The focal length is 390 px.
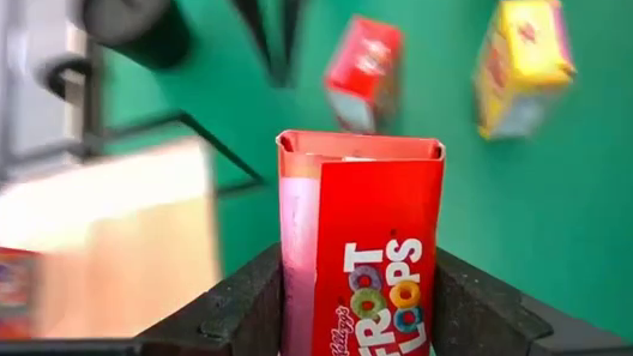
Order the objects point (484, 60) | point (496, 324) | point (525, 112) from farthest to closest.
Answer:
point (484, 60) → point (525, 112) → point (496, 324)

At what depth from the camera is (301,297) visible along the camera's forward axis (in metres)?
0.084

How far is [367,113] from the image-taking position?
34.7 cm

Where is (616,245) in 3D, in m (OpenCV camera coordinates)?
(0.282, 0.063, 0.358)

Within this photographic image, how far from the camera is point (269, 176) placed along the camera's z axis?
1.469 feet

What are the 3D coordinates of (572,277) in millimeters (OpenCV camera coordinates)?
(240, 93, 358)

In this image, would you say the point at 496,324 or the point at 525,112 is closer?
the point at 496,324

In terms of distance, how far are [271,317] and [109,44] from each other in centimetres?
45.2

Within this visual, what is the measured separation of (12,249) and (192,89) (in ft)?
0.933

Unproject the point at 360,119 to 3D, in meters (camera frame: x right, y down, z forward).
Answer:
(0.041, -0.055, 0.366)

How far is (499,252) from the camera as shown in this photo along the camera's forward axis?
1.235 ft

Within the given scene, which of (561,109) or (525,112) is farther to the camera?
(561,109)

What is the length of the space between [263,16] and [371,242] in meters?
0.182

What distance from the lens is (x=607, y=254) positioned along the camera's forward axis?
35.7cm

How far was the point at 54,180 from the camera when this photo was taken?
32.5cm

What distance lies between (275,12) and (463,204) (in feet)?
1.142

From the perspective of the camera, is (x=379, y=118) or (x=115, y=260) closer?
(x=115, y=260)

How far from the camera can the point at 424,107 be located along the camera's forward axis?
1.432ft

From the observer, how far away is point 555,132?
400mm

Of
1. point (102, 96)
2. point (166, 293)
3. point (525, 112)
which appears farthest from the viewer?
point (102, 96)

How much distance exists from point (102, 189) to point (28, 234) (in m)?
0.073

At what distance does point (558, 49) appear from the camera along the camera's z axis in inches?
11.69

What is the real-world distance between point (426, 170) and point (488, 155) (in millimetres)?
362
